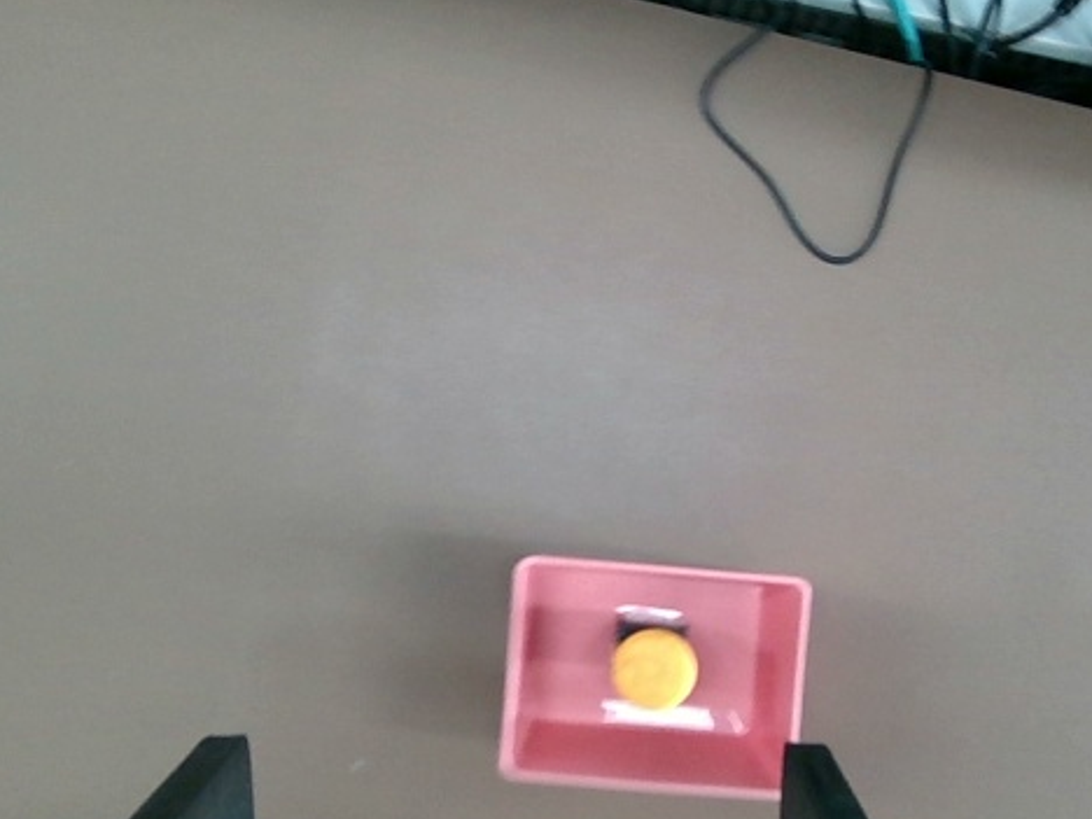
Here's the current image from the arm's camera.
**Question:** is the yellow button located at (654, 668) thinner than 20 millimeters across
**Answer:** No.

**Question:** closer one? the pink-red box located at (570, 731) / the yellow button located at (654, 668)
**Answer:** The yellow button.

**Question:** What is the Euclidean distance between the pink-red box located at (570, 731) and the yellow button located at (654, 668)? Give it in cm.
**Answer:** Roughly 9.3 centimeters.

